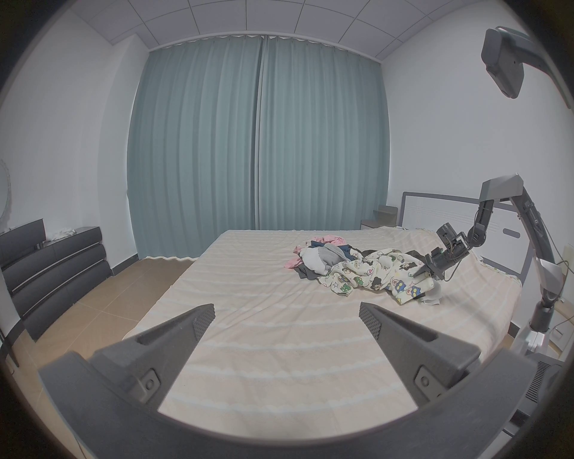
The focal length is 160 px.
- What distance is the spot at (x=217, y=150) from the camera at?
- 1445 millimeters.
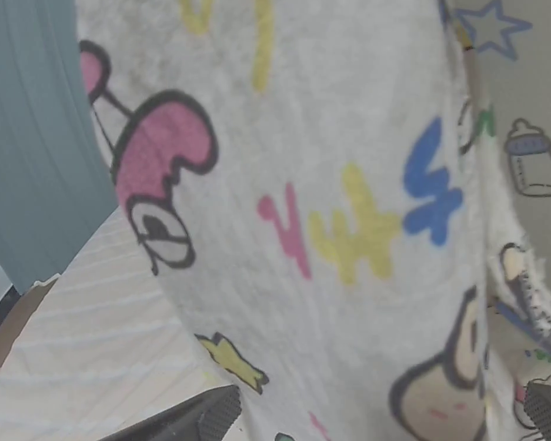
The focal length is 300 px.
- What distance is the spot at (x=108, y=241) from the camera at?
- 803 millimeters.
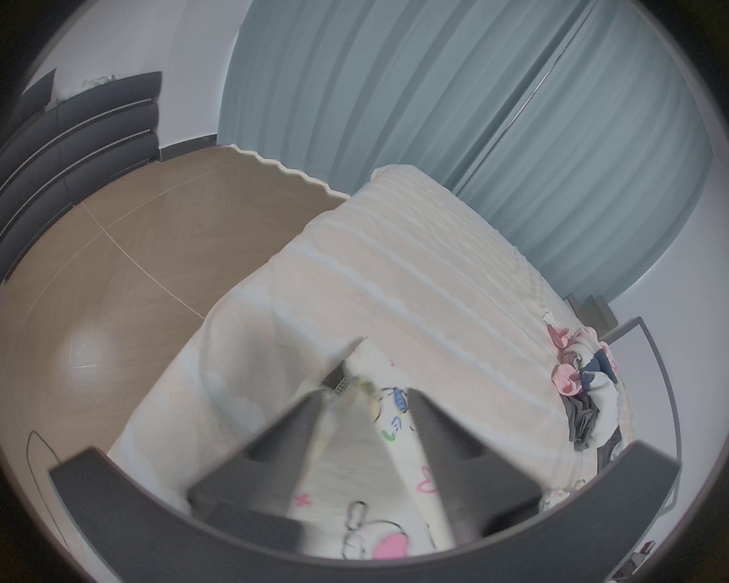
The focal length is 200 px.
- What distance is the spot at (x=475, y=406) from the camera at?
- 167 millimeters.
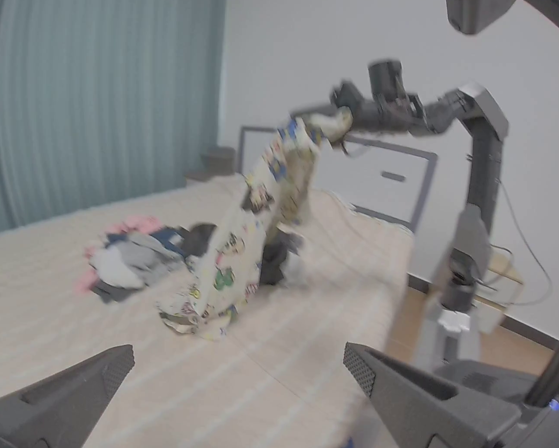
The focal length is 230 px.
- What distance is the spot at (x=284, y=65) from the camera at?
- 1497 millimeters.
